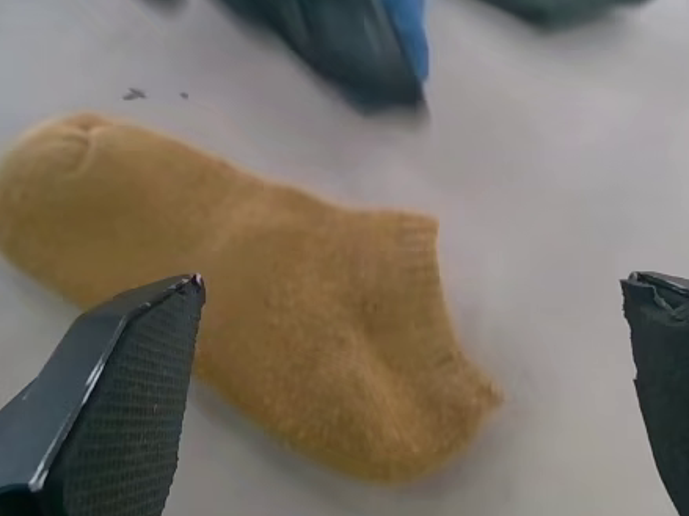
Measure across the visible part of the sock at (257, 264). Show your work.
Physical size: about 17.3 cm
Edge pixels: (43, 124), (489, 416)
Apparent size = sqrt((489 - 43)^2 + (416 - 124)^2) = 533 px
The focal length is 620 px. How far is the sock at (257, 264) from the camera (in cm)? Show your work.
Depth = focal length * physical size / apparent size = 620 * 17.3 / 533 = 20.1 cm
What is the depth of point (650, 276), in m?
0.097
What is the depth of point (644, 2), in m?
0.364
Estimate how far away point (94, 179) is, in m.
0.202
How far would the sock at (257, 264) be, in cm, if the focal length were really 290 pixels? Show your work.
Depth = focal length * physical size / apparent size = 290 * 17.3 / 533 = 9.4 cm
